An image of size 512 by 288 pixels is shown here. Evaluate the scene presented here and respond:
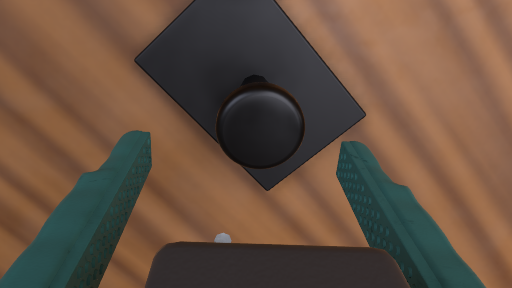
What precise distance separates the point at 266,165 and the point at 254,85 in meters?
0.041

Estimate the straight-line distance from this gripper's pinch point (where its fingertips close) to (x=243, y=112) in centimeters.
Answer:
2.3

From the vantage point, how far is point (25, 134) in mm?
267

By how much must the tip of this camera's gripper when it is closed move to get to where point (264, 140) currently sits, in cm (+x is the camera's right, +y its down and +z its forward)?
(0.8, -0.6, 2.0)

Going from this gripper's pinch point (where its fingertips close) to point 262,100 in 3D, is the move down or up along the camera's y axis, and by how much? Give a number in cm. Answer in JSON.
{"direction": "up", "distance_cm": 2.4}

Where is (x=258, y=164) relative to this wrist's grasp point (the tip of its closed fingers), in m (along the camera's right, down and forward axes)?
(0.005, 0.006, 0.025)

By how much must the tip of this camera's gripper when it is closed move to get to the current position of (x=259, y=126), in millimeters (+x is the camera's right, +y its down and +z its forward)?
(6, -13, 16)

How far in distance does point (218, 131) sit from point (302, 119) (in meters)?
0.041

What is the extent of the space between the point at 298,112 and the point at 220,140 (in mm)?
40

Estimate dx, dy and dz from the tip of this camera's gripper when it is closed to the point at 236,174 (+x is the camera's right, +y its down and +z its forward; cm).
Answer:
(-1.0, 1.8, 11.8)

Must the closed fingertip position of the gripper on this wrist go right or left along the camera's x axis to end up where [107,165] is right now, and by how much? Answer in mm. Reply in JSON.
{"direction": "left", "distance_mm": 46}

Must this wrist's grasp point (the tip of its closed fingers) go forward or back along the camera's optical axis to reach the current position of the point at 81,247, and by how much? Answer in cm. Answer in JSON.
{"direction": "back", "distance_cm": 7.4}

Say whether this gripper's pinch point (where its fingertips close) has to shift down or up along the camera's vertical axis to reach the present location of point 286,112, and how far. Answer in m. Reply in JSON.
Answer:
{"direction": "up", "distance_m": 0.019}

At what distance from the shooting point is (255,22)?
9.23 inches

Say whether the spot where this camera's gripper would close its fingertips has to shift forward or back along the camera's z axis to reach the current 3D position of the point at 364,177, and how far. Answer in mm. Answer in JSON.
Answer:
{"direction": "back", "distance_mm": 31}

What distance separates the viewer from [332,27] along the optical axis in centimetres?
24.5

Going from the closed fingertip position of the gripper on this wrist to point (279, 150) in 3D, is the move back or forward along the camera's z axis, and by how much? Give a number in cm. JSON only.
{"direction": "forward", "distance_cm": 2.2}

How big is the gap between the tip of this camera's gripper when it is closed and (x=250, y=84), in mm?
36

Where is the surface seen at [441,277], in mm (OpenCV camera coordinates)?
(44, 32, 92)

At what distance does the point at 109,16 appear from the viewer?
237 mm
